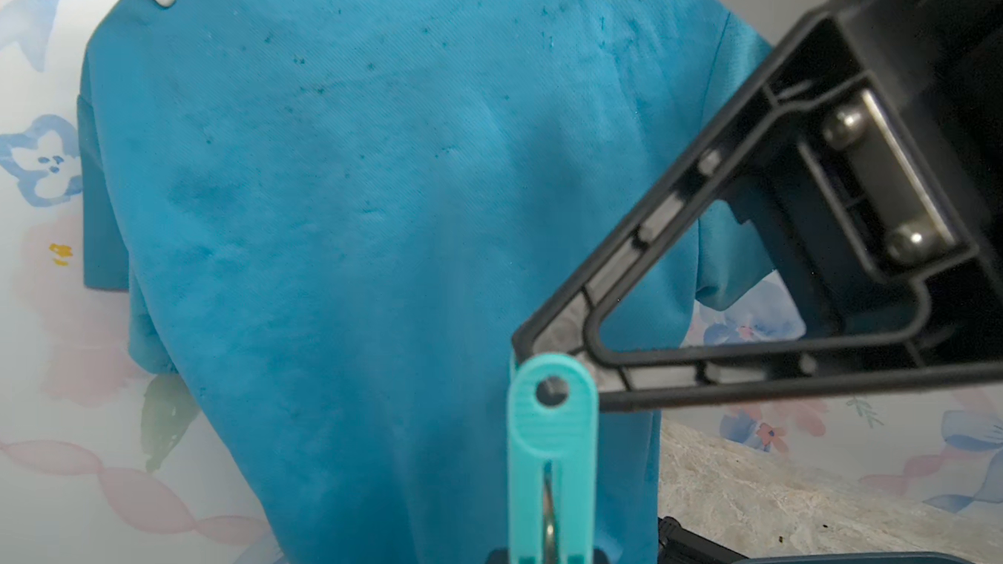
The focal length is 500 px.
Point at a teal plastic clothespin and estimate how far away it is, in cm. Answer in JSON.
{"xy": [550, 387], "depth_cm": 7.6}
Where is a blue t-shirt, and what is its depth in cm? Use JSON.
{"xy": [402, 102], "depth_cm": 28.5}
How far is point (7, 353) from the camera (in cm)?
35.9
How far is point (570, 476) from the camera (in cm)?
7.6
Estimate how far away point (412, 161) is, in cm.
29.3
